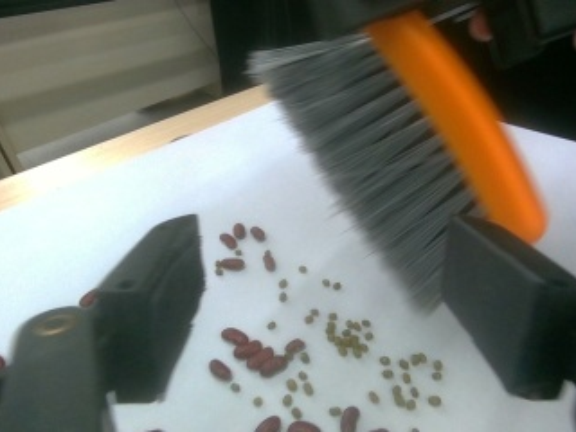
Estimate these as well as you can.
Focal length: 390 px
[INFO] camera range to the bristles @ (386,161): 179 mm
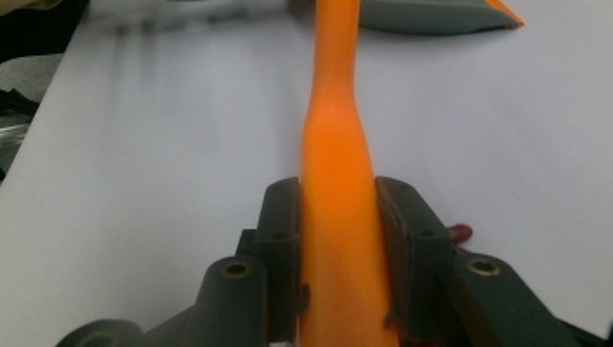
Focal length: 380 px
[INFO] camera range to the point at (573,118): 208 mm
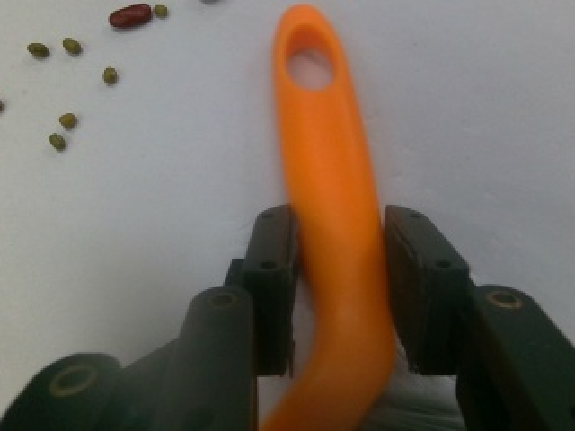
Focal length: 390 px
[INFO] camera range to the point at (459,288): 68 mm
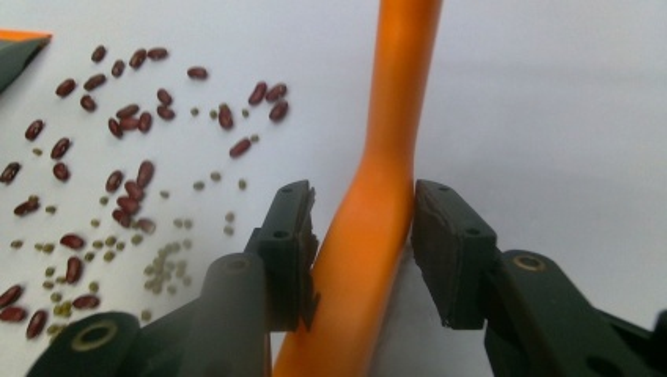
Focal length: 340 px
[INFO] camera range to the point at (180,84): 238 mm
